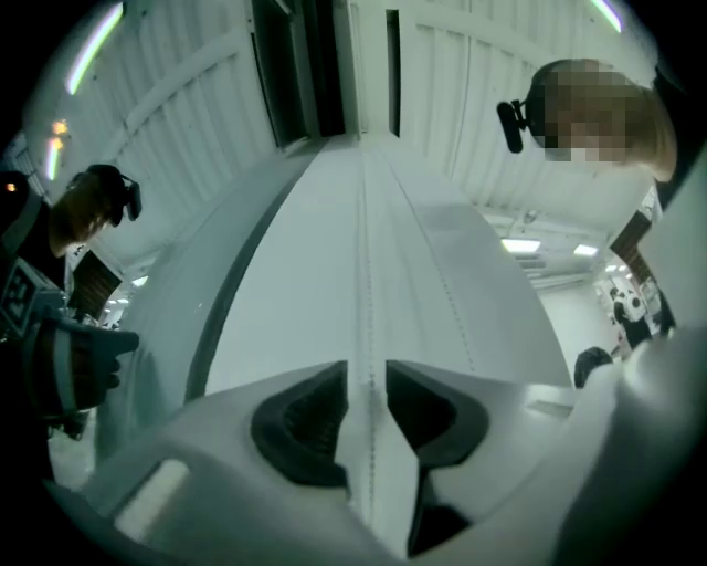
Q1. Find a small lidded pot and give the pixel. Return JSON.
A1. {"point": null}

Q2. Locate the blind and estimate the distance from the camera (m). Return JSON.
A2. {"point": [331, 253], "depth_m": 0.176}

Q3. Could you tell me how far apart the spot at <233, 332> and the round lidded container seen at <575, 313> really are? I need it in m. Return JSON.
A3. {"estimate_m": null}

